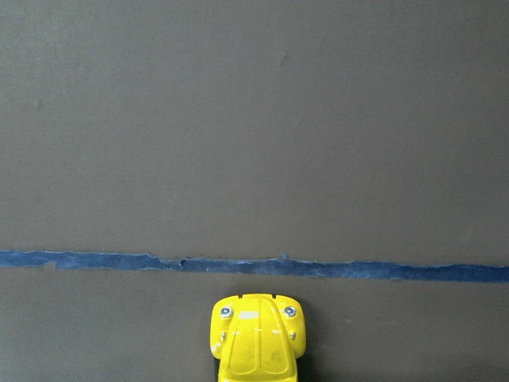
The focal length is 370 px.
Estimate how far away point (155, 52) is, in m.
0.184
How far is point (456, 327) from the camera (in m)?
0.202
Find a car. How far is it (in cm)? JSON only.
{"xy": [257, 328], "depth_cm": 17.7}
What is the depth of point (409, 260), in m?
0.197
